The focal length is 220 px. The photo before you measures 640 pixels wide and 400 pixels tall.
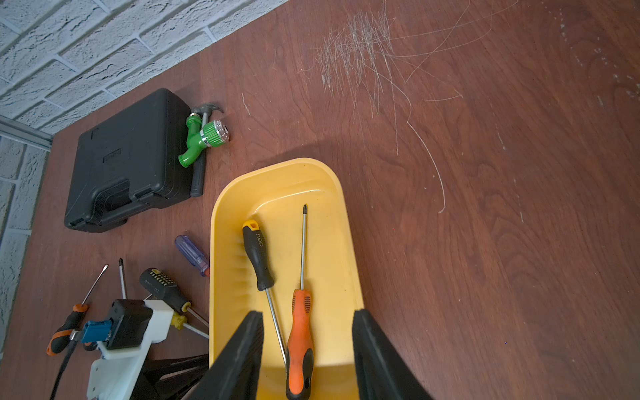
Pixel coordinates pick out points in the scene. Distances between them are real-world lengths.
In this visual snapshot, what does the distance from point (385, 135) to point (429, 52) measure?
12.9cm

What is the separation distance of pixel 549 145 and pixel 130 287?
61.1cm

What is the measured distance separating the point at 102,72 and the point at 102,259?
1.409ft

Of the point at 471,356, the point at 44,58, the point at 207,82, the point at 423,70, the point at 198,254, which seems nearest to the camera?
the point at 471,356

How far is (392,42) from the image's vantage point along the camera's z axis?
33.6 centimetres

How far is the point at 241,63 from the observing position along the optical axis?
438 mm

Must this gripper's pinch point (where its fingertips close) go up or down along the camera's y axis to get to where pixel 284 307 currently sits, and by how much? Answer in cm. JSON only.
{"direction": "down", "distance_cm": 7.9}

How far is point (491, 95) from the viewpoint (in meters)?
0.272

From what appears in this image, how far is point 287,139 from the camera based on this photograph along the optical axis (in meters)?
0.354

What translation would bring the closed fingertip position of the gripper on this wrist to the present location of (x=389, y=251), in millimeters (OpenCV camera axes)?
(94, 9, 167)

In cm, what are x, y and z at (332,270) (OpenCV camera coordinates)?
(2.8, 8.4, 27.4)

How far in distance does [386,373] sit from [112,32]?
705 mm

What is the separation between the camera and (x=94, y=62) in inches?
20.60

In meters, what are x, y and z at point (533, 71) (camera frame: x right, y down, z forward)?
(0.265, -0.136, 0.263)

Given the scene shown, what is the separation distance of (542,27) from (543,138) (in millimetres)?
140

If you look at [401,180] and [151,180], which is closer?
[401,180]

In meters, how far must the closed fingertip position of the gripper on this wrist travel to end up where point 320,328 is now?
0.192

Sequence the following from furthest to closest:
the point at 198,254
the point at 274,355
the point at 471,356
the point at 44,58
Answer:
the point at 44,58 > the point at 198,254 > the point at 274,355 > the point at 471,356

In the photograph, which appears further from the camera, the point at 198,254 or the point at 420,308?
the point at 198,254

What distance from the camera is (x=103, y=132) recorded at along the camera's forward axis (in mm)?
425

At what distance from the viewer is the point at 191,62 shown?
1.617 ft

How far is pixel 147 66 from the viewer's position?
548 mm

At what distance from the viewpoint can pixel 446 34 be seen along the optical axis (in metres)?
0.311

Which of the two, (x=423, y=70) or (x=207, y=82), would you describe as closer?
(x=423, y=70)

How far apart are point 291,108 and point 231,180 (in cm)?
14.8

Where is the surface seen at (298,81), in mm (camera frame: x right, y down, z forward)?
(-17, -179, 378)

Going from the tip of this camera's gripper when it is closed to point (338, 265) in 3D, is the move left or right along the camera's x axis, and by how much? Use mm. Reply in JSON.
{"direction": "right", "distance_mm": 36}
